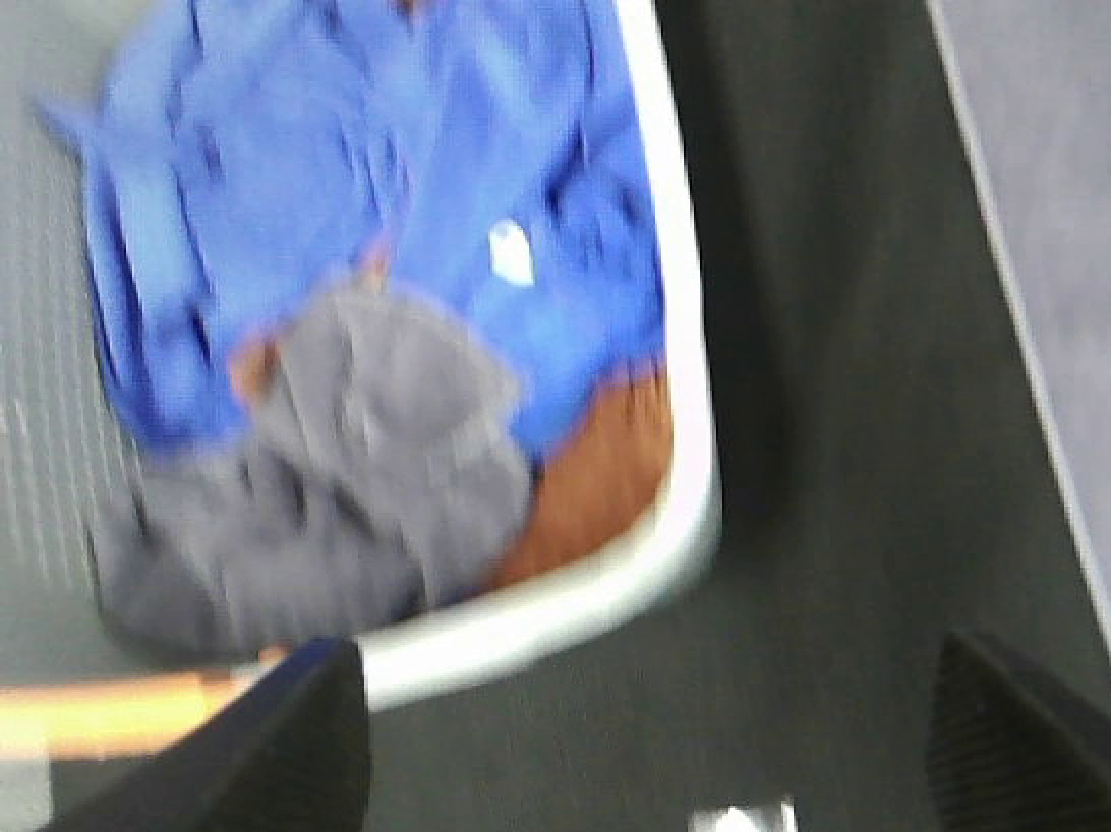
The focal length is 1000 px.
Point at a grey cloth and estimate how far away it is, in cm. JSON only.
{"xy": [348, 458], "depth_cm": 41.3}
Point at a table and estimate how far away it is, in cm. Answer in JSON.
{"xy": [855, 407], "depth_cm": 45.0}
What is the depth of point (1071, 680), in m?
0.413
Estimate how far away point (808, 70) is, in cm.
48.7
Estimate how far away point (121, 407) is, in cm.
42.2
